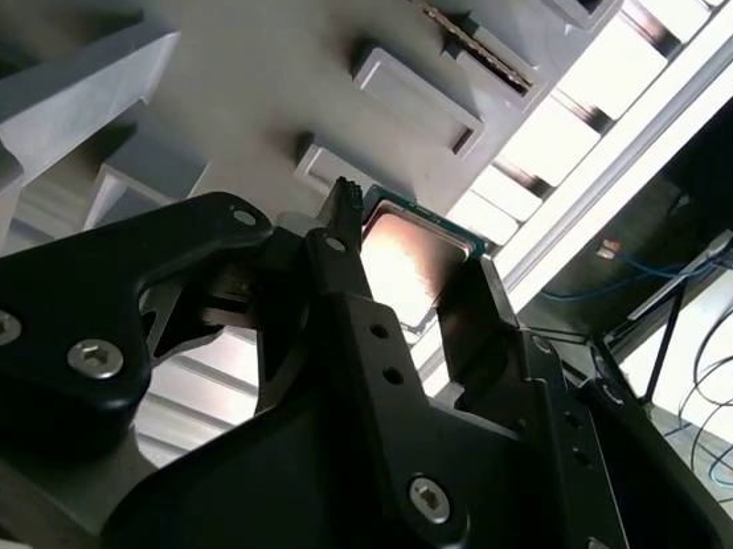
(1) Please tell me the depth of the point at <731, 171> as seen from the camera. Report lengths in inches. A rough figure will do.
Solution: 39
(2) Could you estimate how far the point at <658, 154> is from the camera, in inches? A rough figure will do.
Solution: 10
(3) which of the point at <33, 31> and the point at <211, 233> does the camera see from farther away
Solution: point at <33, 31>
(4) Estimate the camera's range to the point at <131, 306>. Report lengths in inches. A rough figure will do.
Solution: 3
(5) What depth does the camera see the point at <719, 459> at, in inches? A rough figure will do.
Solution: 68
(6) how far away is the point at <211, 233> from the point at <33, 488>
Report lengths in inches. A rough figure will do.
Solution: 2
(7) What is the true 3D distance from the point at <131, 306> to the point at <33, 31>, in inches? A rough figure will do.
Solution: 8
